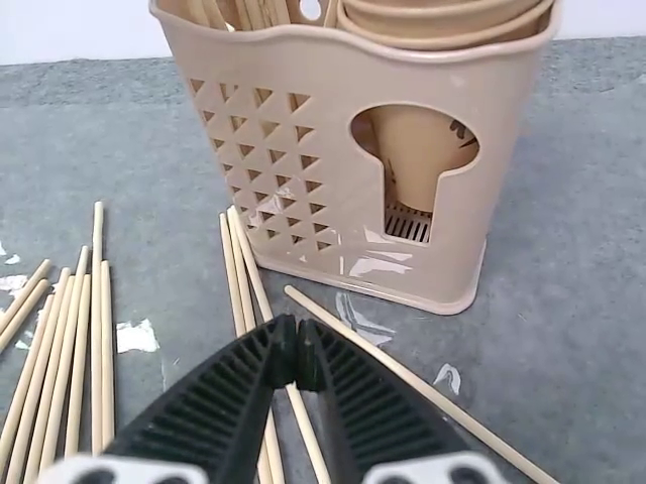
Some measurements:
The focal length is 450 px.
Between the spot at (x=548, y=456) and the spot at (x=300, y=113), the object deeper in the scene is the spot at (x=548, y=456).
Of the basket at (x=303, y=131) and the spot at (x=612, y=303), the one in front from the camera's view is the basket at (x=303, y=131).
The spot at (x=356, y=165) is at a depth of 18.8 cm.
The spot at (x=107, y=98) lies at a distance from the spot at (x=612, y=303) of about 44.4 cm.
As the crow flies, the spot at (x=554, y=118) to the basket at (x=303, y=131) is 25.1 cm.
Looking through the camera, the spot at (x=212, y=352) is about 25.2 cm away.
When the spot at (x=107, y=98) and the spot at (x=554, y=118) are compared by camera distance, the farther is the spot at (x=107, y=98).
